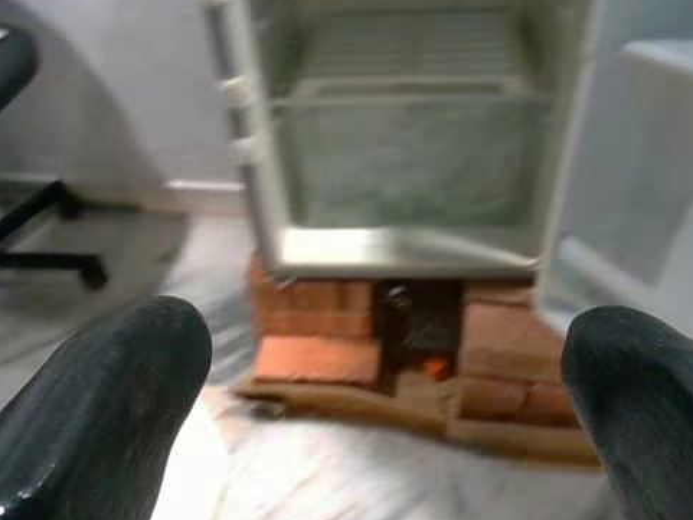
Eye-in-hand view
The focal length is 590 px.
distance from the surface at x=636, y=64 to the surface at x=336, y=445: 26.5 in
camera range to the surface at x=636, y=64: 20.5 in
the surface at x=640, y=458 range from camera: 3.0 in
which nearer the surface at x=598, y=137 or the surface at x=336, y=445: the surface at x=598, y=137
